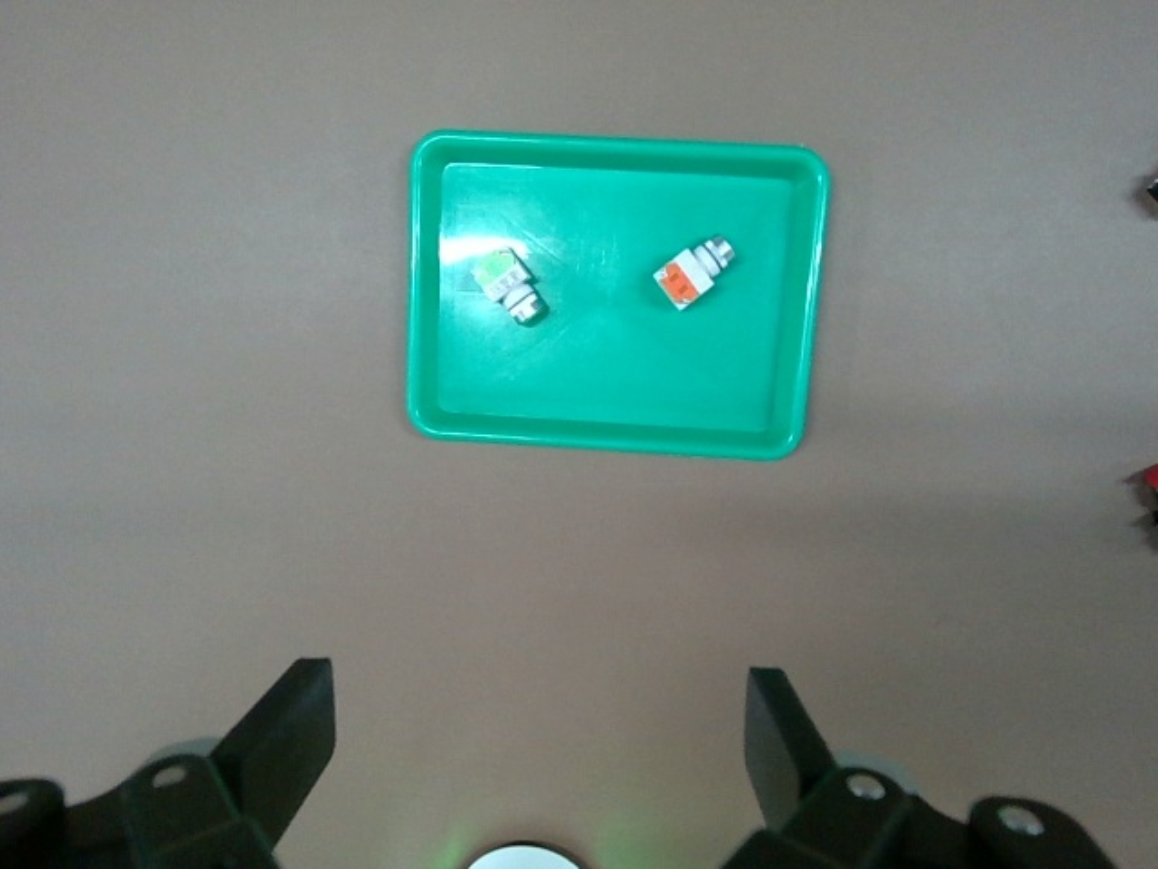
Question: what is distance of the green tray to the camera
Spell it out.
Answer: Sixty-one centimetres

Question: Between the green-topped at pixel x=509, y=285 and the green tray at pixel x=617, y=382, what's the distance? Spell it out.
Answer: Twelve centimetres

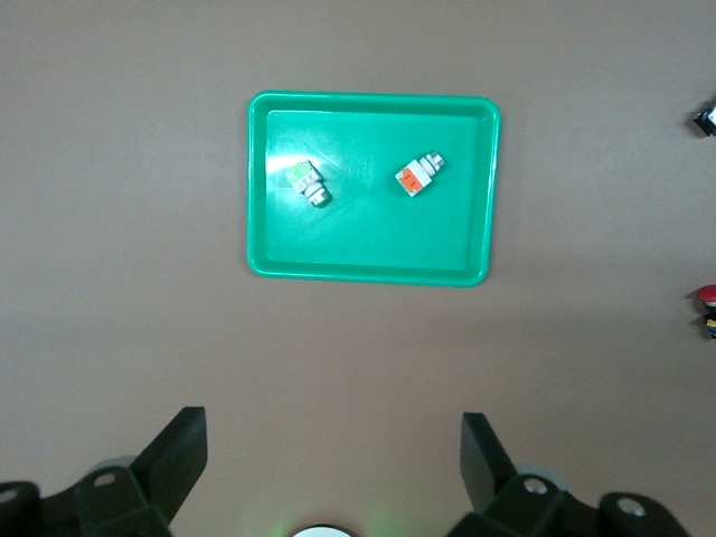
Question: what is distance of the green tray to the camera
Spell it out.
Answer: Sixty-two centimetres

